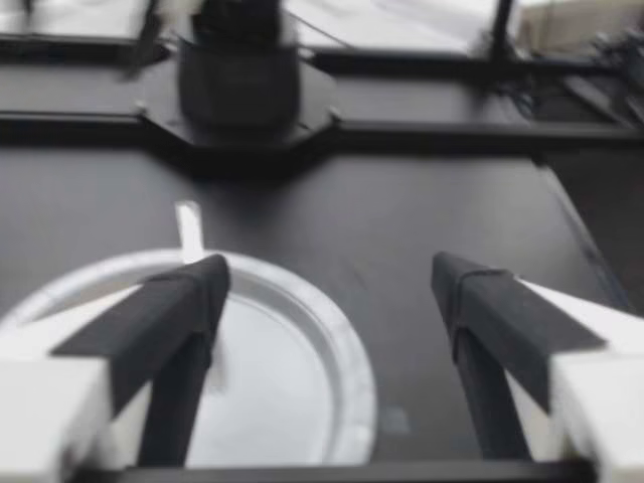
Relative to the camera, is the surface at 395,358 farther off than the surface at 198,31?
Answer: no
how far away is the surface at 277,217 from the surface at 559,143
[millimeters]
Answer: 314 millimetres
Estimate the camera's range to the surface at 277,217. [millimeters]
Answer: 540 millimetres
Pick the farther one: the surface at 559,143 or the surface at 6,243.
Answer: the surface at 559,143
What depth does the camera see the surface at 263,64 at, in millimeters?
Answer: 558 millimetres
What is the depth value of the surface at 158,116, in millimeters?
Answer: 584 millimetres
